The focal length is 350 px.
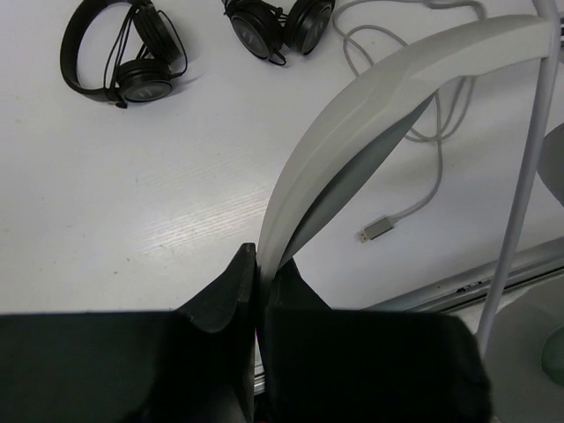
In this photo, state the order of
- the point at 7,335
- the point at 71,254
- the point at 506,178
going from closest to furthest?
the point at 7,335 < the point at 506,178 < the point at 71,254

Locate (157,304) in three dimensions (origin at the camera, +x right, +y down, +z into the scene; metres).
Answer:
(-0.172, 0.124, 0.476)

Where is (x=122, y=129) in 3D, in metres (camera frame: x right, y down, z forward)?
(-0.223, -0.118, 0.480)

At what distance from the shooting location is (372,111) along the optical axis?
88mm

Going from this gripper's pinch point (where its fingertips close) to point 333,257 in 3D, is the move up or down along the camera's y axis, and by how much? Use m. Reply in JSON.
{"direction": "down", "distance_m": 0.041}

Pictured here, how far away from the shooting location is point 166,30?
16.55 inches

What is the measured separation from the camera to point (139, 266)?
1.567 feet

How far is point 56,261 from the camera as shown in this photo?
0.484 m

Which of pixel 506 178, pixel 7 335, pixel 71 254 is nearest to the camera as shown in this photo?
pixel 7 335

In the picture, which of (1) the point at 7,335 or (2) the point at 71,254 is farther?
(2) the point at 71,254

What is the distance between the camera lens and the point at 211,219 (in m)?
0.472

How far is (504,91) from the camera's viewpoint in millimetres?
452

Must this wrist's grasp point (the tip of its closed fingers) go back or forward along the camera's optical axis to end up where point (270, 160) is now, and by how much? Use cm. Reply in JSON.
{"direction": "forward", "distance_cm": 31.8}

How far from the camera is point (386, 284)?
0.460m

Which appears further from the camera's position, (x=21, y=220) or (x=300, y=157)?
(x=21, y=220)

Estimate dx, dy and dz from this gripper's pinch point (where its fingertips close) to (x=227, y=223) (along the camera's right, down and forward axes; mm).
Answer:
(-67, -5, 322)

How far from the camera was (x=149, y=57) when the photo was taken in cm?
45.9

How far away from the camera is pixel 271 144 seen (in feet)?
1.536

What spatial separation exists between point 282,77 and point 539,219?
38.9cm

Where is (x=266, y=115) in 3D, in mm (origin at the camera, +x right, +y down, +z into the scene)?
(-21, -135, 469)

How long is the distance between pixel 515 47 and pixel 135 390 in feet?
0.343

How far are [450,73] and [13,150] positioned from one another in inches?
23.13

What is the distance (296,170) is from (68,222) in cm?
49.0

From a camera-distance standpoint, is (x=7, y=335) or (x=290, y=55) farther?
(x=290, y=55)

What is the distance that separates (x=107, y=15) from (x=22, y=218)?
1.018 feet

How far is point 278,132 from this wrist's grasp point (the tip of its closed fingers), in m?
0.343

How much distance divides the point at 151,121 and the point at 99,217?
15.2 centimetres
